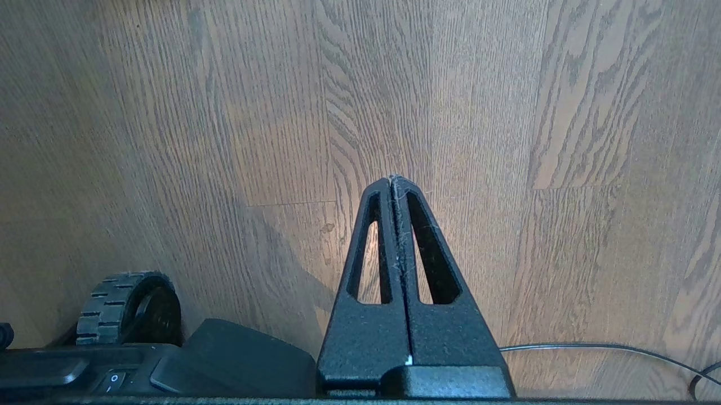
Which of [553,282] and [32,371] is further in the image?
[553,282]

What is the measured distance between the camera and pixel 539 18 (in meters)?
0.387

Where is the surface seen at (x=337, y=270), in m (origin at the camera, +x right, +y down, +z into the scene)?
(-0.035, 0.093, 0.525)

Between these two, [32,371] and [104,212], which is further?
[104,212]

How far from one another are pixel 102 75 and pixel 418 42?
368mm

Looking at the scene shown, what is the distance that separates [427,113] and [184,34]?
288 millimetres

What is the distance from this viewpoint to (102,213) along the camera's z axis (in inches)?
19.47

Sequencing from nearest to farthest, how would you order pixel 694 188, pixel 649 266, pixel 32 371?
pixel 32 371 < pixel 694 188 < pixel 649 266

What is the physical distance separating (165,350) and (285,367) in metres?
0.171

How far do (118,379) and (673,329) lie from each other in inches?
29.34

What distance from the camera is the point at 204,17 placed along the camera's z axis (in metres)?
0.394

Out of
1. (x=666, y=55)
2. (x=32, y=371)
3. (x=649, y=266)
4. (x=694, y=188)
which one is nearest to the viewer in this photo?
(x=32, y=371)

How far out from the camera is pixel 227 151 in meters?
0.455

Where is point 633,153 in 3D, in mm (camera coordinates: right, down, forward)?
(339, -66, 447)

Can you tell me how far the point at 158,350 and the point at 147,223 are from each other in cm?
20.6

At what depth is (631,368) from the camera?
588 millimetres

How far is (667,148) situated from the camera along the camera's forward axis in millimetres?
445

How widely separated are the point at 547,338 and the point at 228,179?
529mm

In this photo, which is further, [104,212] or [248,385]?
[104,212]

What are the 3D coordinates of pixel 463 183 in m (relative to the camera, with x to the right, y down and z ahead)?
(0.131, -0.030, 0.463)

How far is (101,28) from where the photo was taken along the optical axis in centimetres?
39.9

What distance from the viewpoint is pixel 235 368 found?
1.417 ft

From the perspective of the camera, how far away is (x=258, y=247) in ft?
1.674
